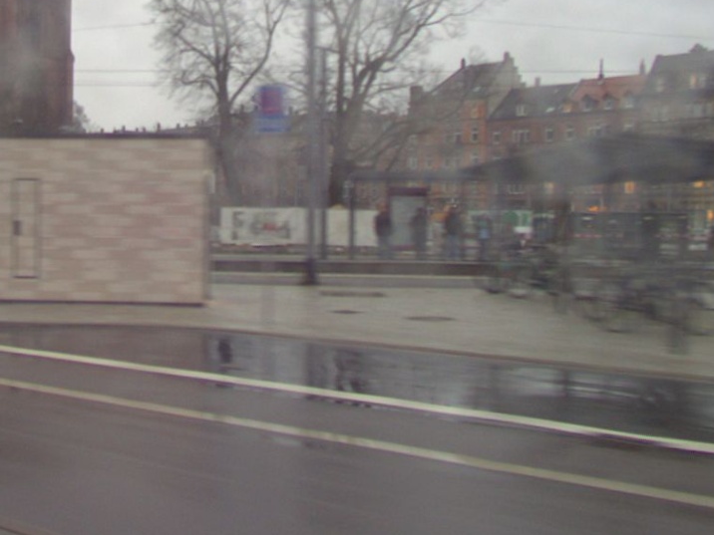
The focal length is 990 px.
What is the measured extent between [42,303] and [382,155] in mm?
41674

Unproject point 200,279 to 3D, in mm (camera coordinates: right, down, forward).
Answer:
(-2603, 215, 16614)

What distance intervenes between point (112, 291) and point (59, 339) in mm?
1203

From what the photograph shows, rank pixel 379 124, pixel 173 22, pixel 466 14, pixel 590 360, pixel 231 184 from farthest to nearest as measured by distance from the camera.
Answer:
pixel 173 22, pixel 466 14, pixel 379 124, pixel 231 184, pixel 590 360

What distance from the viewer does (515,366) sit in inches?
440

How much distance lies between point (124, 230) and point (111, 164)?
3.65ft

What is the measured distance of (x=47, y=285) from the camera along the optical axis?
16331mm

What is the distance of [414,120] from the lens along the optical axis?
197 feet

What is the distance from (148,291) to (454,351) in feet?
21.2

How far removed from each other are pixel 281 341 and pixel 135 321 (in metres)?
4.72

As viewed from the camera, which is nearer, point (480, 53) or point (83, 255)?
point (83, 255)

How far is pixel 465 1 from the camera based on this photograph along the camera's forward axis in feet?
188

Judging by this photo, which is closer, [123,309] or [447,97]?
[123,309]

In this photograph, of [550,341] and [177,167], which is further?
[177,167]

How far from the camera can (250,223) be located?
42731mm

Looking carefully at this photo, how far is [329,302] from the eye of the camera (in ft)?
62.3

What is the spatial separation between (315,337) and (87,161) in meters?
5.73

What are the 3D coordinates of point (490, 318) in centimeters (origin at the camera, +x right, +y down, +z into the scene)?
(203, 77, 1679)

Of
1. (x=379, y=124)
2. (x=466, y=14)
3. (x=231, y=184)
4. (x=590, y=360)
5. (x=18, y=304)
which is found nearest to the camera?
(x=590, y=360)

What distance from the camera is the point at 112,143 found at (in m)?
16.3

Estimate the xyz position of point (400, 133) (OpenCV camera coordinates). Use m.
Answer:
(2.27, -7.27, 56.66)

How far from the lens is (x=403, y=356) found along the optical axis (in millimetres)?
11463

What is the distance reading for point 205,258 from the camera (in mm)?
16604
